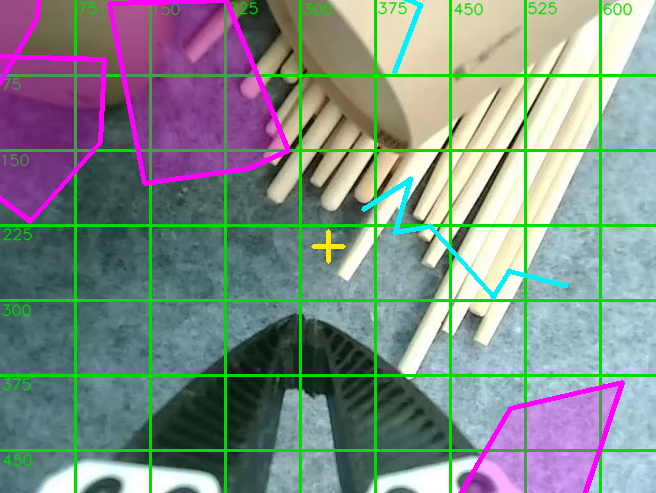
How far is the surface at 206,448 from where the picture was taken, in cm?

8.4 cm

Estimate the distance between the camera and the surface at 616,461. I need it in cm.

14.7 cm

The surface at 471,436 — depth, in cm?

13.9 cm

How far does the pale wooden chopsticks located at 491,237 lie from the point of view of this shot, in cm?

14.4 cm

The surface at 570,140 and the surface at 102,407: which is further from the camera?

the surface at 570,140

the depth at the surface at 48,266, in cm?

12.2 cm

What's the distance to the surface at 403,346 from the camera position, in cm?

13.7 cm

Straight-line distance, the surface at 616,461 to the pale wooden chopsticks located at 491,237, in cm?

8.2 cm

